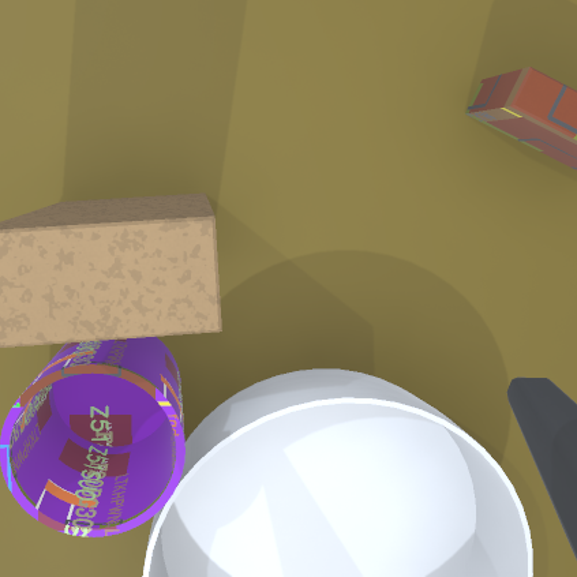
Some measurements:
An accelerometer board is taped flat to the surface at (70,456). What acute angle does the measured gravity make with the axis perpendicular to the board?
88 degrees.
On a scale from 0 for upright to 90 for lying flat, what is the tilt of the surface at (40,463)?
2 degrees.
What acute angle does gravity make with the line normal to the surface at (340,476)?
0 degrees.
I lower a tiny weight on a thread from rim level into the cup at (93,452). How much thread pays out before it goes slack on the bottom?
5.2cm.
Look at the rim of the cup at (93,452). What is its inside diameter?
5.2cm.
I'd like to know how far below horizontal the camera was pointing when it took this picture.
75 degrees.
